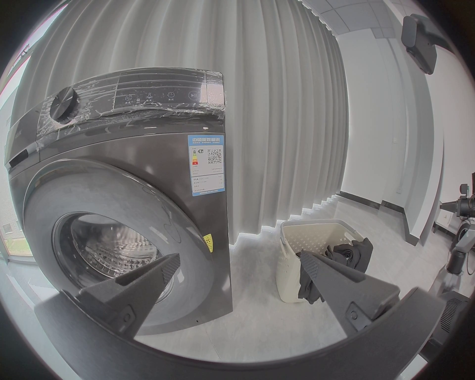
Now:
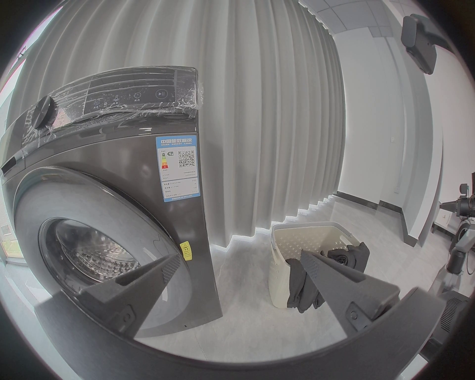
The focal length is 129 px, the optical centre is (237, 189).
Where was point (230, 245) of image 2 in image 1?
[237, 242]
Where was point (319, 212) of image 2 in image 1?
[323, 211]
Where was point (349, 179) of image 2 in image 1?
[352, 179]
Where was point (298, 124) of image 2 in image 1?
[304, 124]
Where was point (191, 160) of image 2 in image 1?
[218, 157]
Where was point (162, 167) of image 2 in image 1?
[192, 163]
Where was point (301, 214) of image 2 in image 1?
[305, 213]
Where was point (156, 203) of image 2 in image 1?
[185, 197]
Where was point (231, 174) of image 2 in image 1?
[240, 173]
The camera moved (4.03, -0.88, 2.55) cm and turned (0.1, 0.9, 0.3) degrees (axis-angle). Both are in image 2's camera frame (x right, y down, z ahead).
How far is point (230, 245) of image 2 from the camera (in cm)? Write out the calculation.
Same point in image 1: (237, 242)
Lens distortion: small
Corrected for the turn = (237, 242) rotated by (-0.1, -0.9, -0.3) degrees = (235, 242)
Shift in x = 235 - 230 = 5 px, too small to triangulate
Estimated depth ≈ 92.7 cm
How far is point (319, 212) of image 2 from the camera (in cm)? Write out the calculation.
Same point in image 1: (323, 211)
Lens distortion: too large to triangulate
Estimated depth ≈ 136.1 cm
